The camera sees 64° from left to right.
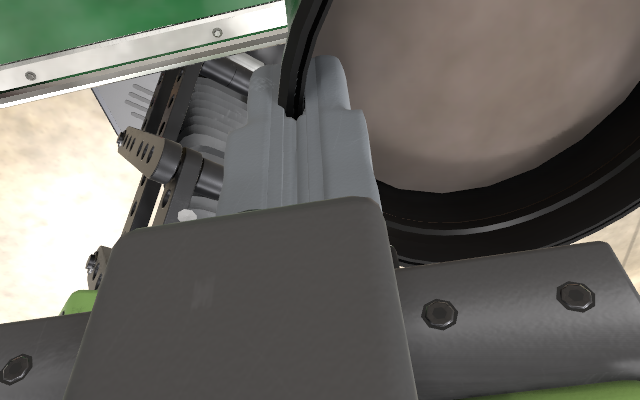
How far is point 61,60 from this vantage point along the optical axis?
0.501m

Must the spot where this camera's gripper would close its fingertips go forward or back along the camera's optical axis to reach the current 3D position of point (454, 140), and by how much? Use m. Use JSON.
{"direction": "forward", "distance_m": 0.028}

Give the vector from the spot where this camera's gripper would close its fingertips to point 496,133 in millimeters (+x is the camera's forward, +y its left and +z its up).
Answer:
(28, -68, -6)

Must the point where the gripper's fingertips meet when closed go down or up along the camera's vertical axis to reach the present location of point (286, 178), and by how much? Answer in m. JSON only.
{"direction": "down", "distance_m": 0.025}

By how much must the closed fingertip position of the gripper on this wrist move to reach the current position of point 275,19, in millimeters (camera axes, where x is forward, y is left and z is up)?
(348, 39, 147)

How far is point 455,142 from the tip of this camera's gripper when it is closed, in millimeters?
61

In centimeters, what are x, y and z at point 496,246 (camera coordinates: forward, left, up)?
(19.4, -6.7, -1.8)

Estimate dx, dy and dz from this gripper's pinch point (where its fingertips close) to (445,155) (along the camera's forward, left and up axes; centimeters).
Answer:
(3.4, -5.1, -1.4)

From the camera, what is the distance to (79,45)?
495 millimetres

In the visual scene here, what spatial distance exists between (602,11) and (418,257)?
0.320 feet

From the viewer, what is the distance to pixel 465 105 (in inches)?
6.75

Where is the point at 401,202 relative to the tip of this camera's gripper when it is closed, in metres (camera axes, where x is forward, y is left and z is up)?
(0.044, -0.037, -0.031)

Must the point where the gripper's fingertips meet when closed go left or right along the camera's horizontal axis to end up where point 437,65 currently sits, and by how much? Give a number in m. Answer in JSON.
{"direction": "right", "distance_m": 0.041}

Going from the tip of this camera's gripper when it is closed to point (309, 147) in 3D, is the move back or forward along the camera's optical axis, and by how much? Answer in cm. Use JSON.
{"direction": "back", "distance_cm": 3.9}

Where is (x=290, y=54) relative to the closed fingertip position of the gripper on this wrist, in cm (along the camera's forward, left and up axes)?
(-3.6, 0.2, 0.4)

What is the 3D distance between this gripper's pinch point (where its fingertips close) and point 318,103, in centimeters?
2.9

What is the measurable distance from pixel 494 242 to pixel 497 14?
85 millimetres

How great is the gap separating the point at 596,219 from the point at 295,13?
0.139m

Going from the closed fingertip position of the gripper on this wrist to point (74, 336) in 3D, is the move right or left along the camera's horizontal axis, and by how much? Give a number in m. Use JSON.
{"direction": "left", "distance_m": 0.032}

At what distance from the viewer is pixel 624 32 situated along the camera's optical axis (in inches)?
6.58
